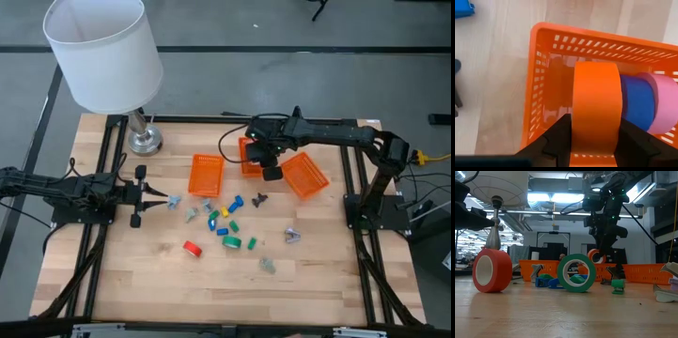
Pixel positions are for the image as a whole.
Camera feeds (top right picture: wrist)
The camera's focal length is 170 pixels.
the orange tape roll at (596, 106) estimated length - 5.3 centimeters
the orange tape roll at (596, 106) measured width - 2.4 centimeters
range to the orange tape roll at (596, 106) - 8.3 centimeters
